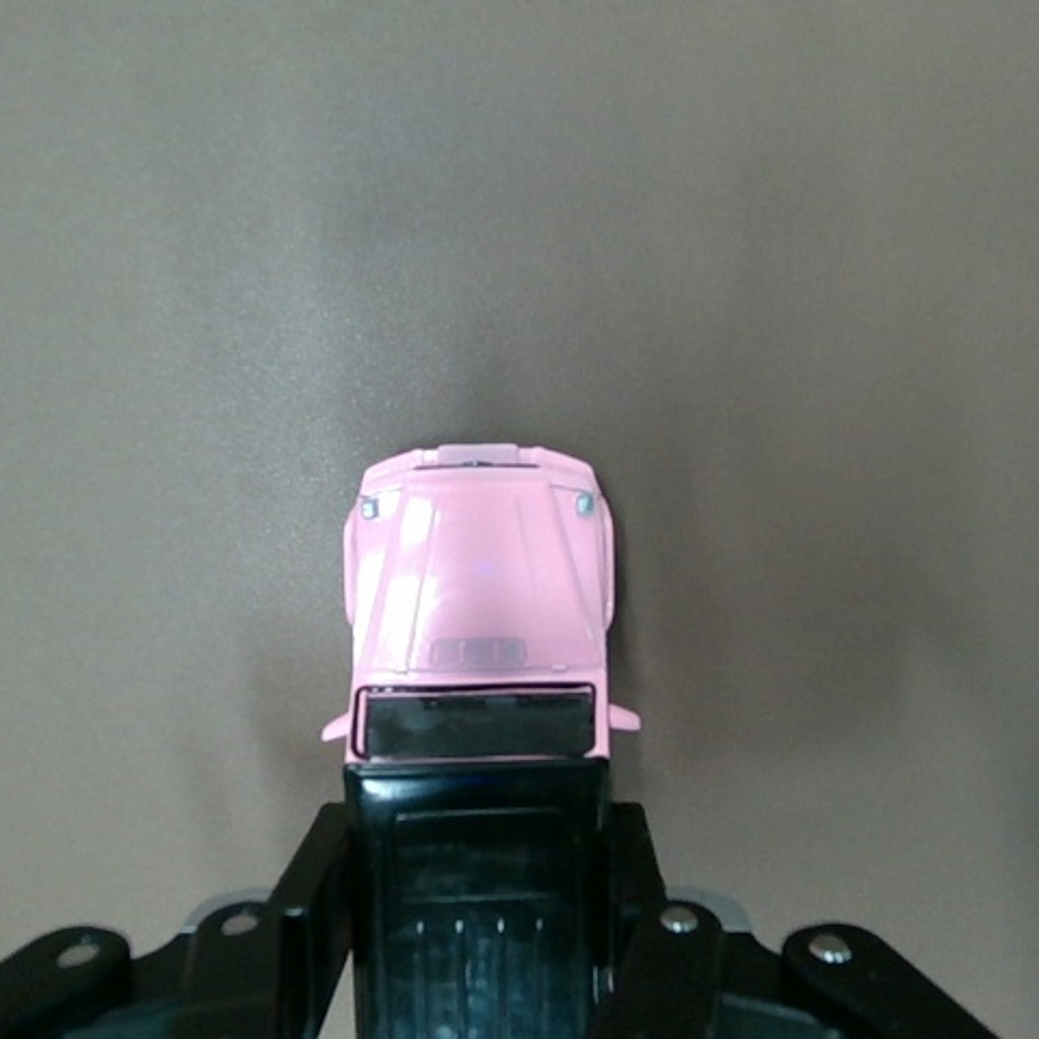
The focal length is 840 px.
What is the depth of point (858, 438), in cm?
17.9
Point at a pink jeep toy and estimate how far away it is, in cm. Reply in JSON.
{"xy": [475, 542], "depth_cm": 14.6}
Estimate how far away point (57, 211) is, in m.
0.169
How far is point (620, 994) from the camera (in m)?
0.093
